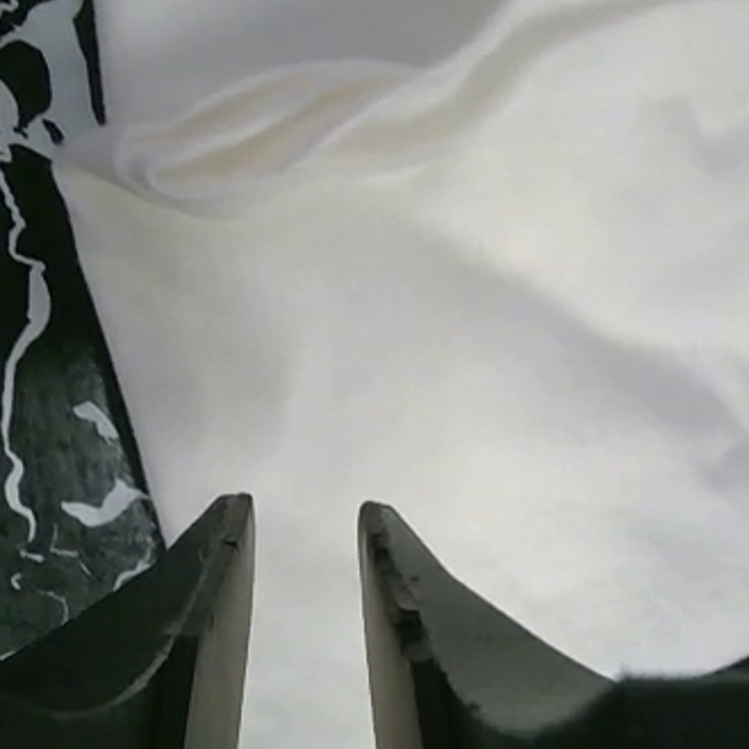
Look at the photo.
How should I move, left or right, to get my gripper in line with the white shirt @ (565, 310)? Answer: Right
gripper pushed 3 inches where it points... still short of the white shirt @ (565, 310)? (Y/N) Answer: N
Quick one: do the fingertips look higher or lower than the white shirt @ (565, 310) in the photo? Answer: Lower
